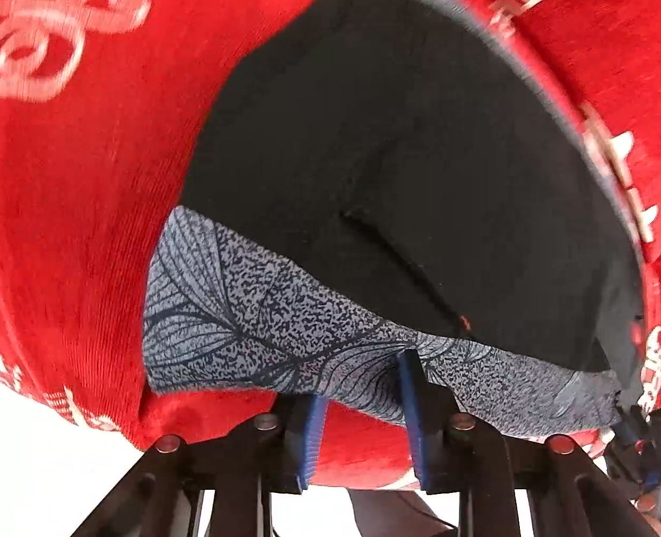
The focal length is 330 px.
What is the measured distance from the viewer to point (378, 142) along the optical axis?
155 millimetres

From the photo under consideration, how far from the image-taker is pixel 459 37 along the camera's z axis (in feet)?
0.68

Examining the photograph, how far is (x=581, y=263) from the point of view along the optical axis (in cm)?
22.8

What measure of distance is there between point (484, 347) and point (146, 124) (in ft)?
0.70

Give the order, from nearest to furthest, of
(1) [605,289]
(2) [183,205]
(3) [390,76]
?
(2) [183,205], (3) [390,76], (1) [605,289]

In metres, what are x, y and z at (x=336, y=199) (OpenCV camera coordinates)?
(0.002, -0.031, 0.143)

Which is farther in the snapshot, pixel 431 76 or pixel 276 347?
pixel 431 76

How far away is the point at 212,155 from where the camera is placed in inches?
5.06

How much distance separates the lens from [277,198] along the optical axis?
0.438 ft

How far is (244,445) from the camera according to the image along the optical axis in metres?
0.07

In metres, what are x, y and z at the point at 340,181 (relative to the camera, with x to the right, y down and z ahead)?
(0.004, -0.039, 0.145)

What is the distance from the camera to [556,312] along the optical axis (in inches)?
7.84

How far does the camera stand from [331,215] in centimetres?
14.2

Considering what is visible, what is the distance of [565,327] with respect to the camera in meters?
0.20

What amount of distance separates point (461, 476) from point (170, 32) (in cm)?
22.2

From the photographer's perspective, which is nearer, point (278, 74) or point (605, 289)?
point (278, 74)

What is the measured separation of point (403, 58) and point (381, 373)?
0.616 feet

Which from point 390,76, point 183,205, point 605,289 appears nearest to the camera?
point 183,205

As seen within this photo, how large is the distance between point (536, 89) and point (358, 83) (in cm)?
23.9

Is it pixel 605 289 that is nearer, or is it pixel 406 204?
pixel 406 204

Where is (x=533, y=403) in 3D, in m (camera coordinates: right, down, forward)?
(0.145, 0.099, 0.188)

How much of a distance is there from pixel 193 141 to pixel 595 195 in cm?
40.9

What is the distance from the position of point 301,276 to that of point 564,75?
46.5 cm
